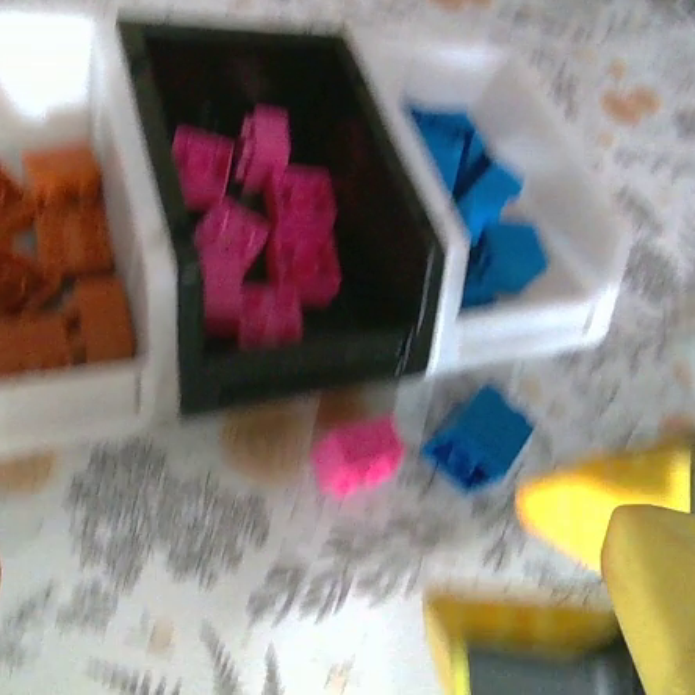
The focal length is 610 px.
Relative to the camera, the loose blue lego seen at (x=478, y=434) sits at a depth of 28.4 cm.
Seen from the camera, the loose pink lego seen at (x=356, y=456) lies at a depth of 26.0 cm.
Measured across, the loose pink lego seen at (x=356, y=456) comes to 4.2 cm.
In this image, the depth of the black tray is roughly 26.2 cm.
